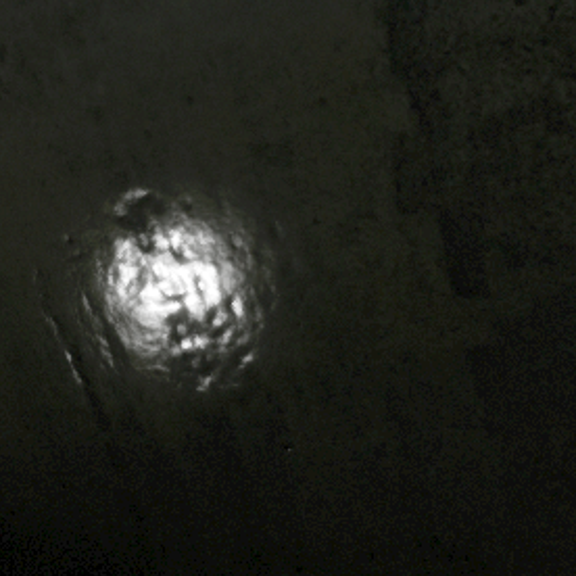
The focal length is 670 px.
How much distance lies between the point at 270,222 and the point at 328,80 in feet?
0.48

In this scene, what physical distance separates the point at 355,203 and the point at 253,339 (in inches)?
7.6

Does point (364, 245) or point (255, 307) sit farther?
point (255, 307)

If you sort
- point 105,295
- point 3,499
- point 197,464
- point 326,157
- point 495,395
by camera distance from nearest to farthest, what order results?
point 326,157 < point 495,395 < point 105,295 < point 197,464 < point 3,499

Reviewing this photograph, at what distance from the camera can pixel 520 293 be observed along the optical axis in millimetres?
688

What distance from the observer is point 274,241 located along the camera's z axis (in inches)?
28.5

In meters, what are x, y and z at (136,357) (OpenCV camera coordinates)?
(-0.19, 0.09, 0.83)

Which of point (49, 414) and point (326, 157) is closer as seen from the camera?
point (326, 157)

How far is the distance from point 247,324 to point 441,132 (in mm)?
280

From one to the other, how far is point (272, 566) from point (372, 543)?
154 mm

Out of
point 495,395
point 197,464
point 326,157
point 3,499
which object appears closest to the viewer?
point 326,157

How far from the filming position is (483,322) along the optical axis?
0.71 m

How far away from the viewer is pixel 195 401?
831 mm

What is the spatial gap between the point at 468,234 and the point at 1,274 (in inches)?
22.0

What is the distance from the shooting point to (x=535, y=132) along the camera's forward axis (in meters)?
0.63

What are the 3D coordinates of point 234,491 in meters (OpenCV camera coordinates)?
(-0.07, 0.27, 0.87)

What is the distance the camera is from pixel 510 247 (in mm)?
674

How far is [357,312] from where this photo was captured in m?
0.73

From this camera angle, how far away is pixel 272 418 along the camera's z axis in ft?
2.66

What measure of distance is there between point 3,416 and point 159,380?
0.29 metres

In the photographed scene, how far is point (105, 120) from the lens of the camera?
0.72 metres

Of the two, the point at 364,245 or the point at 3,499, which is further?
the point at 3,499

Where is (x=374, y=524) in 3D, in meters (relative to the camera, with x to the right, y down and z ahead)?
(0.10, 0.30, 0.83)
